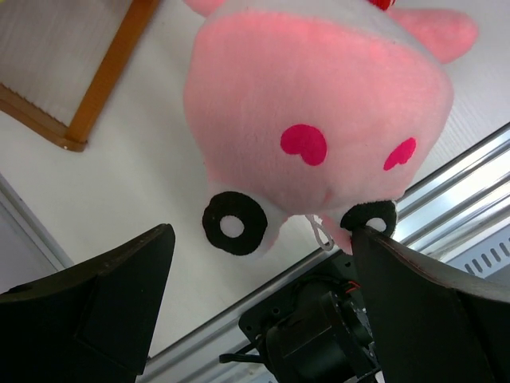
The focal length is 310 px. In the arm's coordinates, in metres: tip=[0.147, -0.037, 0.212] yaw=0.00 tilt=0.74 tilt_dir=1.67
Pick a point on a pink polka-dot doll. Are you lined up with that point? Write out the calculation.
Pink polka-dot doll: pixel (317, 100)
Where the gripper would land if lowered vertically: (261, 232)
Gap right in the picture ≈ 0.023 m
Gap up in the picture ≈ 0.054 m
Picture right, in the arm's axes = (cos(yaw), sin(yaw)) = (cos(0.00), sin(0.00)) = (1.000, 0.000)
Picture up, in the arm's axes = (-sin(yaw), cos(yaw)) = (0.000, 1.000)
Move = gap right · picture right + gap up · picture up = 0.023 · (1.000, 0.000) + 0.054 · (0.000, 1.000) = (0.023, 0.054) m
New position = tip + move = (0.147, -0.037) + (0.023, 0.054) = (0.170, 0.017) m
Length of the move = √(0.023² + 0.054²) = 0.059 m
Lined up (within 0.02 m)? 0.059 ≥ 0.02, so no
